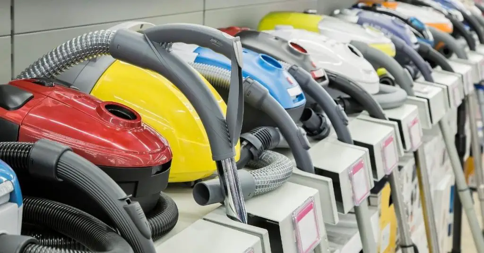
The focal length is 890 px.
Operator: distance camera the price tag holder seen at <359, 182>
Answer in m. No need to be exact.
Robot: approximately 1.9 metres
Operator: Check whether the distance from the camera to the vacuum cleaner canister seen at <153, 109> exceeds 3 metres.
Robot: no
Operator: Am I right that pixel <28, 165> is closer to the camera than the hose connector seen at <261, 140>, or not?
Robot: yes
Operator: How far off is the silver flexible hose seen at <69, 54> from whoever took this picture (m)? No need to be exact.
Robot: approximately 1.6 metres
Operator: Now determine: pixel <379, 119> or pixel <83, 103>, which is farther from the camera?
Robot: pixel <379, 119>
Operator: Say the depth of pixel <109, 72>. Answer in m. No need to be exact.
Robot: approximately 1.7 metres
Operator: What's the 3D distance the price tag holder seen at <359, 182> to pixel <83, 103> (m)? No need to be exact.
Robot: approximately 0.7 metres
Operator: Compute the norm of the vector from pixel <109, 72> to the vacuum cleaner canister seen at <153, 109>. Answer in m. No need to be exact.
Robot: approximately 0.1 metres
